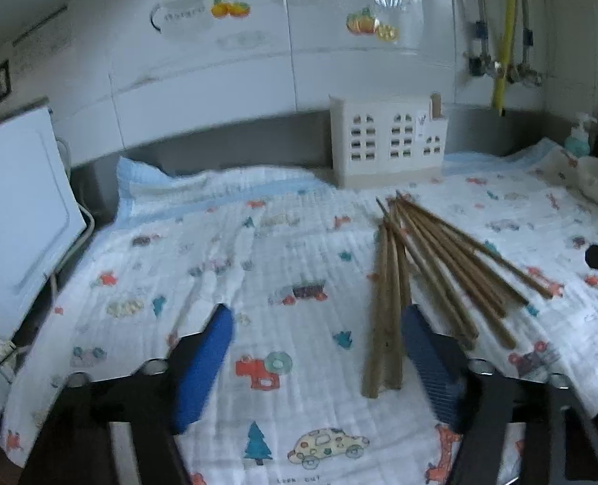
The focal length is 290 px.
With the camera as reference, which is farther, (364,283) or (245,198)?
(245,198)

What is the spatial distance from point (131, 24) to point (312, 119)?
376 mm

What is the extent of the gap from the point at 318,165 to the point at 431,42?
33.6 cm

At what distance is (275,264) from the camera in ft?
1.023

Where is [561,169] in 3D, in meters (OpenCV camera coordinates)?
(0.550, -0.151, 0.414)

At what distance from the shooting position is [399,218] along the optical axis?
35.7cm

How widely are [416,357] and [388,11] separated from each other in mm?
546

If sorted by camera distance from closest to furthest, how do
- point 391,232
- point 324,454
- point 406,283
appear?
point 324,454 → point 406,283 → point 391,232

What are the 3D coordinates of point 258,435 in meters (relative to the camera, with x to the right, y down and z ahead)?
(-0.029, 0.129, 0.163)

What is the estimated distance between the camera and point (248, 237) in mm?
360

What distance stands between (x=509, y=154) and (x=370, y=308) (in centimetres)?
58.8

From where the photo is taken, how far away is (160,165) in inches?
18.43

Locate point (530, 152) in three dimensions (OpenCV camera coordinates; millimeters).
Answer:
(503, -195, 469)

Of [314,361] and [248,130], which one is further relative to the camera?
[248,130]

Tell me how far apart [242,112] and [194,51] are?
0.143m

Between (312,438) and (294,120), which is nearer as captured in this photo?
(312,438)

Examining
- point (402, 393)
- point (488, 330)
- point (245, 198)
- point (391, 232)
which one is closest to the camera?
point (402, 393)

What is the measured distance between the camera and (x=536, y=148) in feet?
1.490

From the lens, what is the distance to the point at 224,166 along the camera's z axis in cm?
48.7

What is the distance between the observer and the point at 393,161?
1.379 feet

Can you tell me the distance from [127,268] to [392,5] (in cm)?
59.7

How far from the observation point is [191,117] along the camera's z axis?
44.8 centimetres

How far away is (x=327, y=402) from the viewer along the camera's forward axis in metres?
0.180
